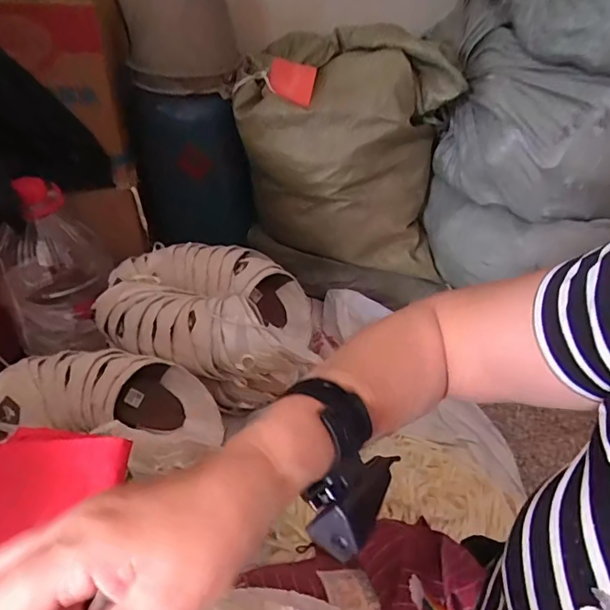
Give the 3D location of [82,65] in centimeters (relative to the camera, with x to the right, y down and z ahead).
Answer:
(-45.1, -48.4, 95.3)

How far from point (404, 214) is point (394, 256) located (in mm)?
134

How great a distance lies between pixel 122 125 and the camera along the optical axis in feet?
3.573

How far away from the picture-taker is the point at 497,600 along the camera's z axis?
29.8 cm

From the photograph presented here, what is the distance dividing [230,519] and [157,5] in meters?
1.068

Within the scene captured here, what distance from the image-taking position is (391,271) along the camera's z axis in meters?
1.285

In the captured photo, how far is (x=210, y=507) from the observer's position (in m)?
0.214

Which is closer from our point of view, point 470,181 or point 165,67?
point 165,67

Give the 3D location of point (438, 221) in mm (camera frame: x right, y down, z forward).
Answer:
(377, -236, 1332)

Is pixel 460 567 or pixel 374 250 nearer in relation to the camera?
pixel 460 567

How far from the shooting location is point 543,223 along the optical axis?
44.32 inches

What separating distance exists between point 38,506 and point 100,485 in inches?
1.82

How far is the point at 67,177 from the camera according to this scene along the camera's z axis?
1.007 metres

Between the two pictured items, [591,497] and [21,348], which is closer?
[591,497]

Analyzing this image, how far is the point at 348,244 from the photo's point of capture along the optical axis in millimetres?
1216

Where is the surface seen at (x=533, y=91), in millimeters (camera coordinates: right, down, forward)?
(518, -485, 1067)

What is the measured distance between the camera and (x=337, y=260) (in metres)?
1.267

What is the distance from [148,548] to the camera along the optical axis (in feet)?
0.656

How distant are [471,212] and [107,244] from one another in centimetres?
92.7

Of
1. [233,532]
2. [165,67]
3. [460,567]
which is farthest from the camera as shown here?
[165,67]

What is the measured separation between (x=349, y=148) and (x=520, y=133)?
399 millimetres

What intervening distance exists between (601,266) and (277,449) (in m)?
0.208

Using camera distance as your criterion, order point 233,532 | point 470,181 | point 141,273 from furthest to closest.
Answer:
point 470,181 → point 141,273 → point 233,532
